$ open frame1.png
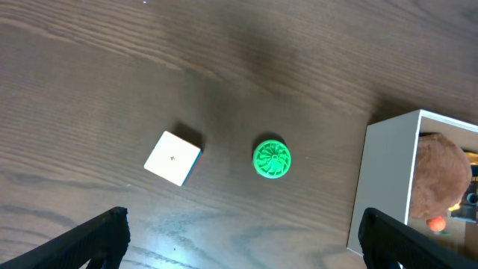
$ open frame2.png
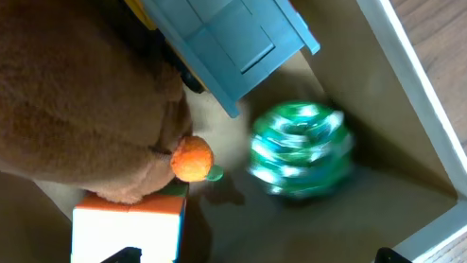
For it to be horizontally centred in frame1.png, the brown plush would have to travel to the left.
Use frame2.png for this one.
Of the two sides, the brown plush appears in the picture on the left.
